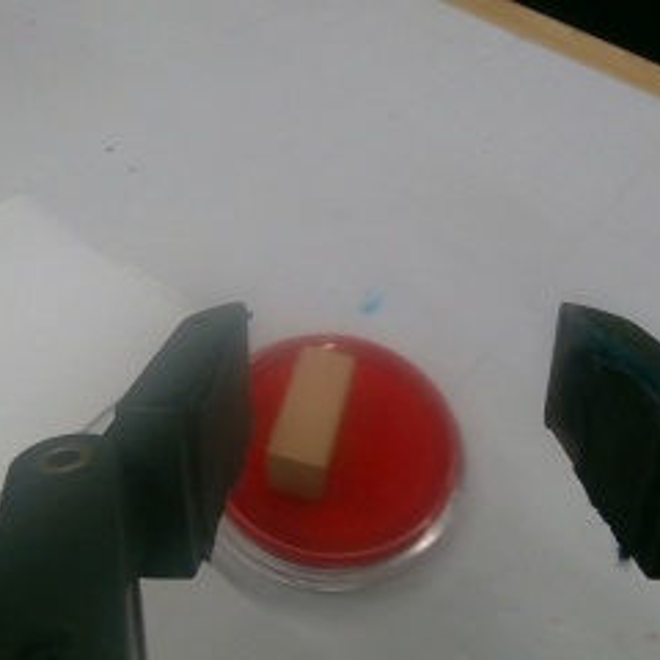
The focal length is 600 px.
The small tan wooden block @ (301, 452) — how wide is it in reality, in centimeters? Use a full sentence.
To grasp the small tan wooden block @ (301, 452), the gripper must open about 1.6 centimeters.
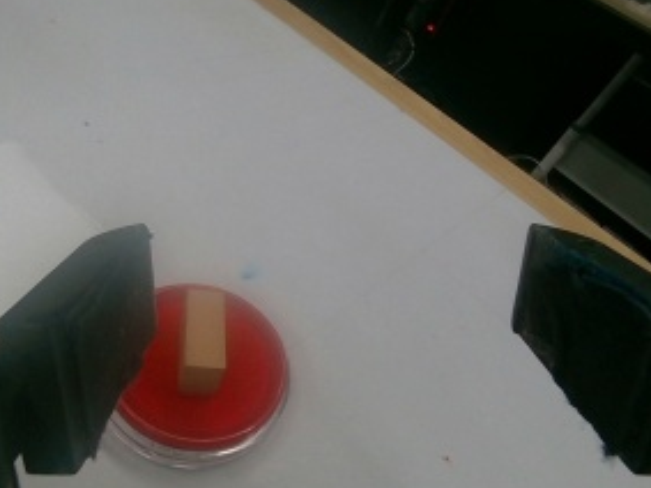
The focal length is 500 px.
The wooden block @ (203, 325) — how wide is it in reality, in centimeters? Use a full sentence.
To grasp the wooden block @ (203, 325), the gripper must open about 1.5 centimeters.
